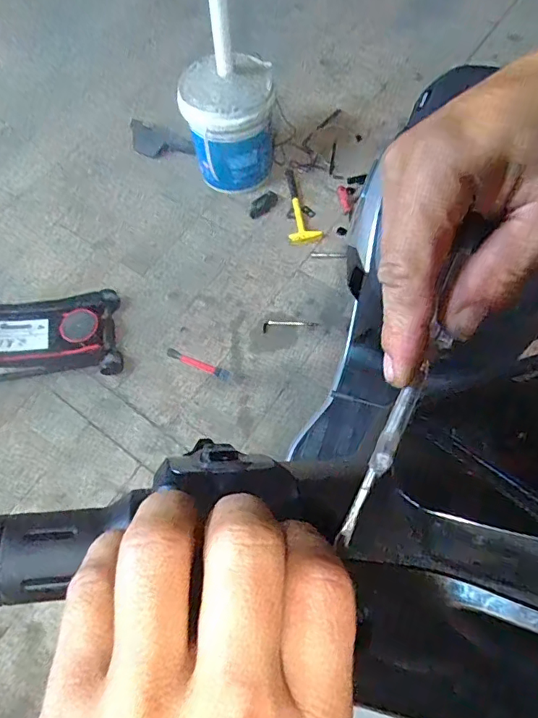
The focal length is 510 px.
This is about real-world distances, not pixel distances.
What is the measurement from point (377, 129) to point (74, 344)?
3.752ft

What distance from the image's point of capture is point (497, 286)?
17.9 centimetres

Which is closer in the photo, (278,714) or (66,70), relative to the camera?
(278,714)

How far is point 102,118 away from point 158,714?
1990mm

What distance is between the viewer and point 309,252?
149.0cm

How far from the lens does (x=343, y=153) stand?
161.0 cm

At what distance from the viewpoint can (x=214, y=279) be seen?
1491mm

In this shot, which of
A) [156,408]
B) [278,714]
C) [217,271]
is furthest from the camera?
[217,271]

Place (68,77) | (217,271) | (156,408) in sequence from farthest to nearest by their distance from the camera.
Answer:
(68,77) > (217,271) > (156,408)

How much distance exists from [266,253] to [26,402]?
77.8 cm

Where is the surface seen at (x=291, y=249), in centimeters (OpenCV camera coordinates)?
(6.5, -32.2, 149.3)

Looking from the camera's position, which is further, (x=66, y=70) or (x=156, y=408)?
(x=66, y=70)

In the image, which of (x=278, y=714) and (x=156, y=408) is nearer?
(x=278, y=714)

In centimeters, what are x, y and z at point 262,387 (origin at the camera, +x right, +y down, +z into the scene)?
(-1.6, 7.6, 134.5)

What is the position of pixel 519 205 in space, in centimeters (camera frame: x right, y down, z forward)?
(8.7, -5.3, 17.7)

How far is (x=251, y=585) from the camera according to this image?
12.8cm

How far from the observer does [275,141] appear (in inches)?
60.53

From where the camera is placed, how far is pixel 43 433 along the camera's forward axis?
52.24 inches

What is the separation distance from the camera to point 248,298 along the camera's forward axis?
1.46 meters

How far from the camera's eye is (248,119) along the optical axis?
1.30 m

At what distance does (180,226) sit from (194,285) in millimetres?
221

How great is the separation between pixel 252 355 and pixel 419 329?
121.1cm

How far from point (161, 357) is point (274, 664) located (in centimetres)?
130.0
